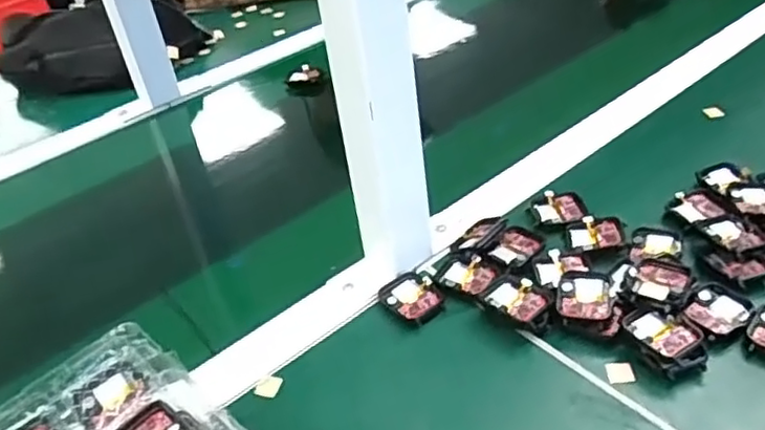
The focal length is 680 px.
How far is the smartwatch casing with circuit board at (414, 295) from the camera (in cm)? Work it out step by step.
Opposite edges: (392, 314), (433, 282)
Physical span: about 3.8 cm
Span in the image = sqrt((433 - 392)^2 + (314 - 282)^2) = 52 px
Depth = focal length * physical span / span in the image = 680 * 3.8 / 52 = 49.7 cm
